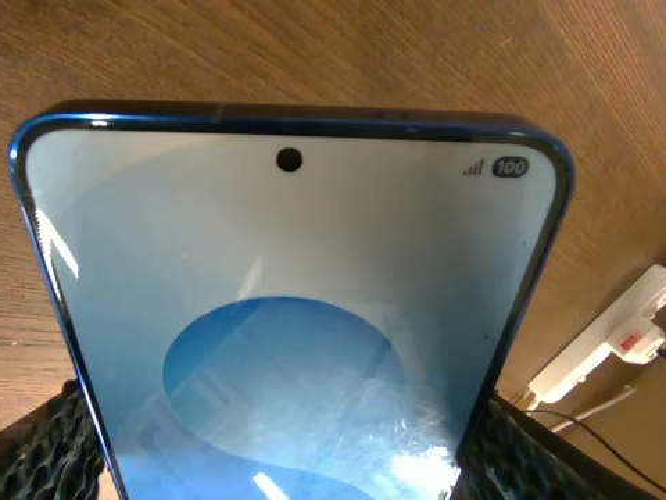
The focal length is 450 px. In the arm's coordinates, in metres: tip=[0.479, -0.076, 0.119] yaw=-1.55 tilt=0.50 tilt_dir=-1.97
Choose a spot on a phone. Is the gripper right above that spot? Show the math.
Phone: pixel (294, 250)
Going straight down, the gripper lands at: (289, 410)
Error right in the image: about -0.001 m
Error up in the image: about 0.043 m
Image right, in the arm's axes = (cos(yaw), sin(yaw)) = (cos(-1.55), sin(-1.55)) = (0.021, -1.000)
Image up, in the arm's axes = (-sin(yaw), cos(yaw)) = (1.000, 0.021)
Move = error right * image right + error up * image up = -0.001 * (0.021, -1.000) + 0.043 * (1.000, 0.021) = (0.043, 0.002) m
New position = tip + move = (0.479, -0.076) + (0.043, 0.002) = (0.522, -0.074) m
Length of the move = sqrt(0.043^2 + 0.002^2) = 0.043 m
Lined up (within 0.02 m)? 0.043 >= 0.02, so no
